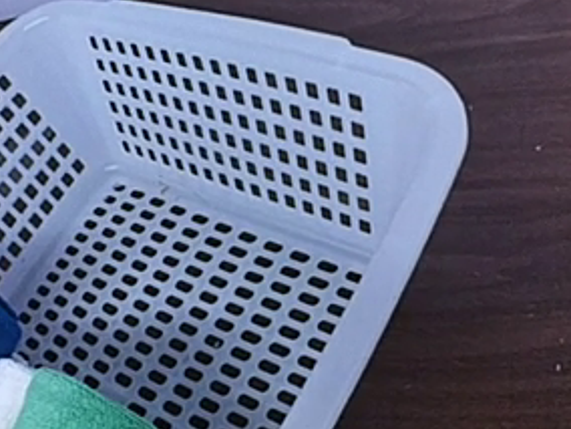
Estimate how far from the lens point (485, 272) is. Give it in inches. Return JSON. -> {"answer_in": 12.3}
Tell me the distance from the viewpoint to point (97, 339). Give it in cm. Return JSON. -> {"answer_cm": 34.5}
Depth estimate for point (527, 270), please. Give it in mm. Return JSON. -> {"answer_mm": 306}
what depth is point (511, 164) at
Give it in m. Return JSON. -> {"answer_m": 0.342}
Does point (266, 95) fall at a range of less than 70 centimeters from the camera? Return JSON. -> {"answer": true}
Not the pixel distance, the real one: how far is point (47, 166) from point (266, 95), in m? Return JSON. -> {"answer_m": 0.153}
